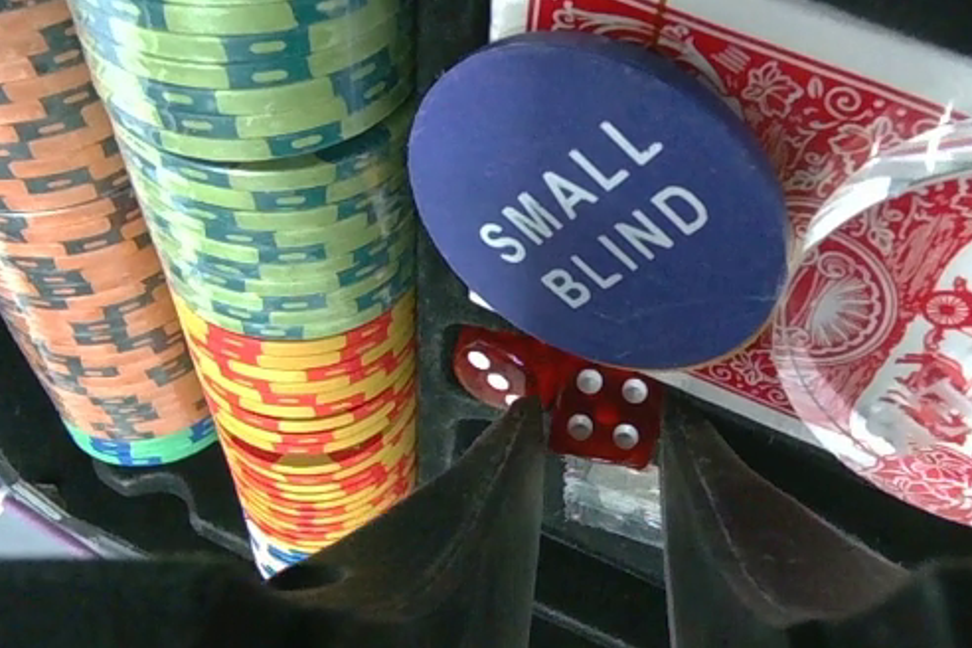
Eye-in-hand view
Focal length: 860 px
Input: Before I do anything, I need to know how wide the round blue plastic disc is.
A) 30 mm
B) 47 mm
Output: B
Input: Checking: how far is the red dice near [599, 400] from my camera right now?
A) 143 mm
B) 273 mm
C) 39 mm
D) 75 mm
Output: A
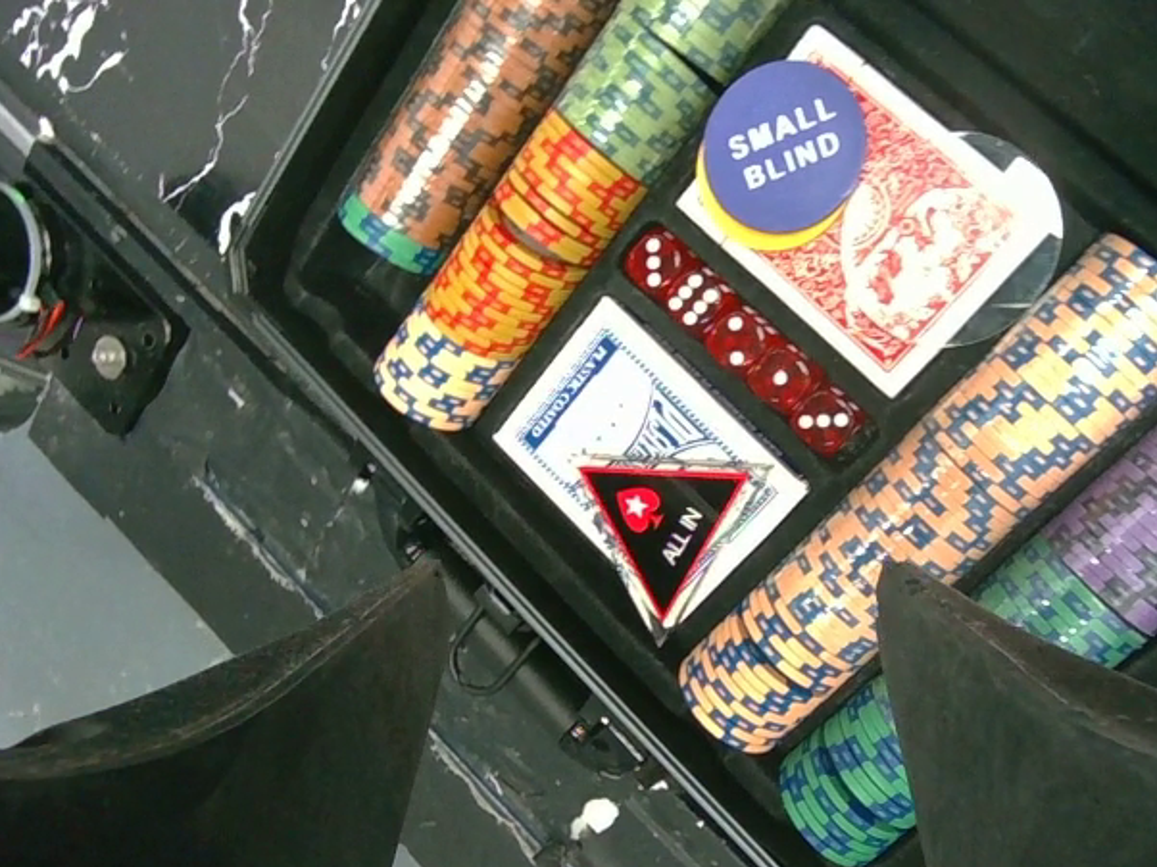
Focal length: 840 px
Input: Before I do anything, I need to know how wide the blue button is.
A) 46 mm
B) 131 mm
C) 78 mm
D) 27 mm
Output: A
Input: Checking: how far is the red triangle from my camera right now?
A) 265 mm
B) 188 mm
C) 134 mm
D) 374 mm
Output: A
